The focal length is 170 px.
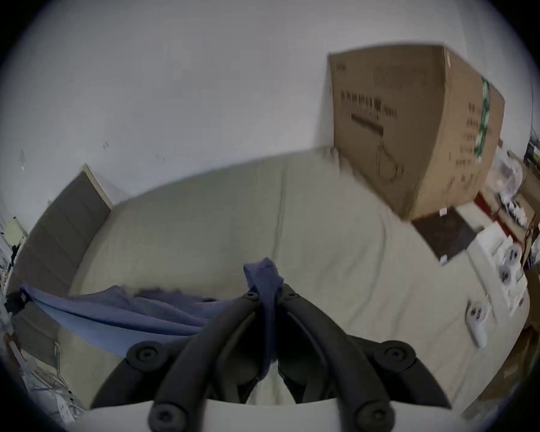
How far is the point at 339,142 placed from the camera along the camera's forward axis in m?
0.75

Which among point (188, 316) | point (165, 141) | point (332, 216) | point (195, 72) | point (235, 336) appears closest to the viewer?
point (235, 336)

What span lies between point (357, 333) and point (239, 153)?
2.795 feet

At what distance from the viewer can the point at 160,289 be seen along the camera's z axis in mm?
380

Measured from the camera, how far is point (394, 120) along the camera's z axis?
0.34 metres

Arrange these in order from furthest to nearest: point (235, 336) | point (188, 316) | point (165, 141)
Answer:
1. point (165, 141)
2. point (188, 316)
3. point (235, 336)

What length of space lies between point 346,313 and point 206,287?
0.31m

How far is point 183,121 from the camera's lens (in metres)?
0.67

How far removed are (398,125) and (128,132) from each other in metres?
1.14

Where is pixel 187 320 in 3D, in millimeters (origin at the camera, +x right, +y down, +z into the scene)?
(-175, 222, 295)

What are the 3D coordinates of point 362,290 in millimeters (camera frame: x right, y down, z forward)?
(192, 155, 302)

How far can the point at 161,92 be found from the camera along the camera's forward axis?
21.38 inches

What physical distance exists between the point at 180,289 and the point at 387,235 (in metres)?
0.56

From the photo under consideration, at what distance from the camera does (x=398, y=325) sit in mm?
227

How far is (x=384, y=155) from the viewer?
17.30 inches

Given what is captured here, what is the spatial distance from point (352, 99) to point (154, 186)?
1.11 metres

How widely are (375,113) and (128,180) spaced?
50.04 inches

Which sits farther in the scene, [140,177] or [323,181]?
[140,177]

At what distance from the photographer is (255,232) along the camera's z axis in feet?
1.56

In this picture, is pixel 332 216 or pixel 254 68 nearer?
pixel 332 216

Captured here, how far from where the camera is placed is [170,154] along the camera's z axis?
2.502ft

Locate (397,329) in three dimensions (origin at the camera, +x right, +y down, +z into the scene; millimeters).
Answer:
(246, 219, 223)

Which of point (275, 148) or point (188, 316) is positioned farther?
point (275, 148)
